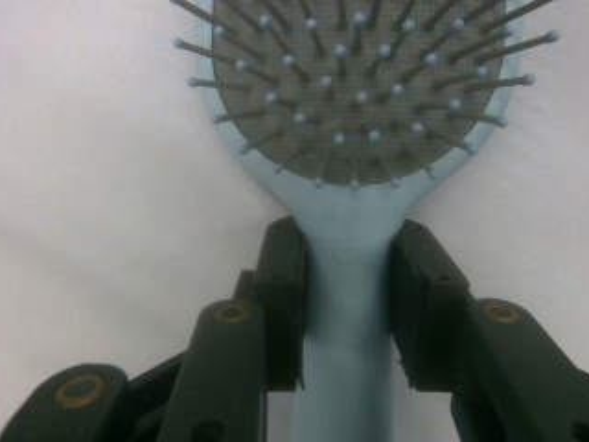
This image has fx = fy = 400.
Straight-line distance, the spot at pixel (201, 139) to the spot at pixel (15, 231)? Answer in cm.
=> 6.0 cm
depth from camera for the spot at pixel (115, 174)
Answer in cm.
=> 11.3 cm
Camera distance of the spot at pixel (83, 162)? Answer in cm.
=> 11.3 cm
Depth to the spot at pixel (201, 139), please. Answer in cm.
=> 11.1 cm
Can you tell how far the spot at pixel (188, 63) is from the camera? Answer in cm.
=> 10.9 cm
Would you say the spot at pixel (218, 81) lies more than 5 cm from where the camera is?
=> yes
